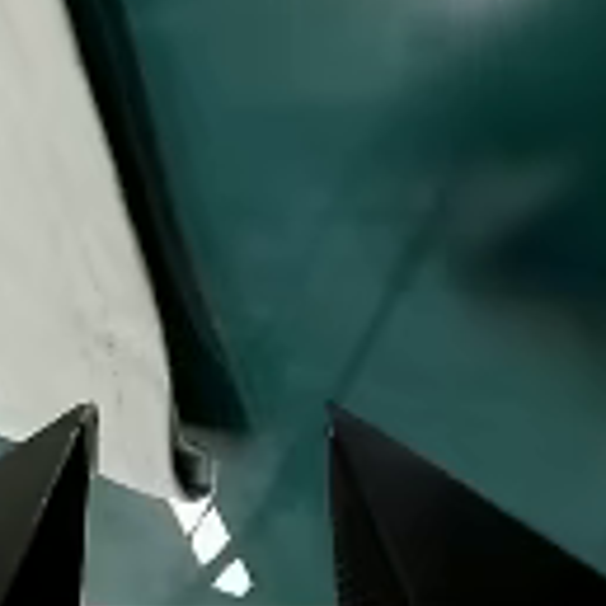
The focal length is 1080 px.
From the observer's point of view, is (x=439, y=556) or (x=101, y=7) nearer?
(x=439, y=556)

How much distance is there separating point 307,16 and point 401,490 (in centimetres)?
7.3

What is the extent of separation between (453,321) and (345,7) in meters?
0.06

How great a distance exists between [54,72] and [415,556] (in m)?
0.11

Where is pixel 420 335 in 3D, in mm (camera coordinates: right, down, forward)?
(20, 6, 194)

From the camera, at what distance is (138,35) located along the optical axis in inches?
7.11

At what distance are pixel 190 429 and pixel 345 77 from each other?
0.341 feet

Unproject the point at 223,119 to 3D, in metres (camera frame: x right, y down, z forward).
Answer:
(-0.014, -0.031, 0.184)

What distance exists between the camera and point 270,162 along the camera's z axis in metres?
0.18

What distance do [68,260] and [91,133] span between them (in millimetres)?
37

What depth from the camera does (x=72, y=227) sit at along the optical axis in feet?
0.71

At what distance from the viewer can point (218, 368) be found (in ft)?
0.74

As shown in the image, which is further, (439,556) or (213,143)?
(213,143)

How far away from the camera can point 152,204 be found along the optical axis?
0.20 metres

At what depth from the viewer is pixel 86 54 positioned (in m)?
0.19

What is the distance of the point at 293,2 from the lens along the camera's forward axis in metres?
0.16

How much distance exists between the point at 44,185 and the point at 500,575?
5.15 inches

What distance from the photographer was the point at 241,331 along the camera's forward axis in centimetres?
21.5

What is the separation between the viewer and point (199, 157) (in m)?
0.19

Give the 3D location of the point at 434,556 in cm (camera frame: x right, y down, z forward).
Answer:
(1.4, 2.8, 12.1)
